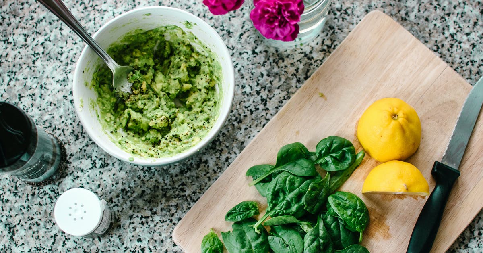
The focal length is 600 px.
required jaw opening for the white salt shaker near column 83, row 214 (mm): 47
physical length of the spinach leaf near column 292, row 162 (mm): 73
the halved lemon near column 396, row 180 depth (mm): 575
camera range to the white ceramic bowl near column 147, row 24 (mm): 607
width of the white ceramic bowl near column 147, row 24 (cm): 15.3
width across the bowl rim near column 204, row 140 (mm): 153
